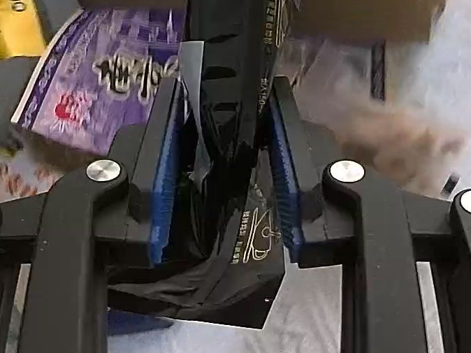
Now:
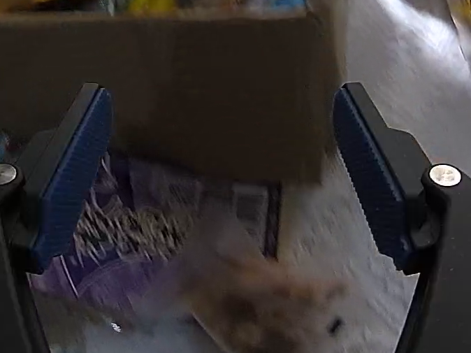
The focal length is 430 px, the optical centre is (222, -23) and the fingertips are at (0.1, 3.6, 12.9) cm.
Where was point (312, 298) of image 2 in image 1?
[430, 149]
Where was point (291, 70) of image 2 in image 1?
out of view
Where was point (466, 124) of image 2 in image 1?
out of view
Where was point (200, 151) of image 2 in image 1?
[309, 6]
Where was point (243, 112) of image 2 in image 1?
out of view
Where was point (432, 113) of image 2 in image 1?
out of view
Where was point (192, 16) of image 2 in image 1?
out of view
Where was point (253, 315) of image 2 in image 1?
[371, 164]
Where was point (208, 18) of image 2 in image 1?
out of view
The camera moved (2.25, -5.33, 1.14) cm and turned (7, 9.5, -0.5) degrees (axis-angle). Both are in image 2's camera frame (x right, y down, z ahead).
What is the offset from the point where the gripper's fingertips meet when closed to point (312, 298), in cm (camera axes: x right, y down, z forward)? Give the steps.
Same point in image 1: (430, 149)
Lens distortion: too large to triangulate
Estimated depth ≈ 16.0 cm
Right of the camera ≈ 4.3 cm
Down from the camera ≈ 15.4 cm
From the fingertips = (right, down, depth) - fingertips = (4.3, 15.4, 16.0) - (0.1, 3.6, 12.9) = (4.2, 11.8, 3.1) cm
Between the fingers? no
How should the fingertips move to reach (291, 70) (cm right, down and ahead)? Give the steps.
Same point in image 1: out of view, so can't triangulate
Estimated depth ≈ 19.3 cm
Right of the camera ≈ 3.2 cm
Down from the camera ≈ 4.3 cm
From the fingertips = (right, down, depth) - fingertips = (3.2, 4.3, 19.3) - (0.1, 3.6, 12.9) = (3.1, 0.7, 6.4) cm
Between the fingers? no
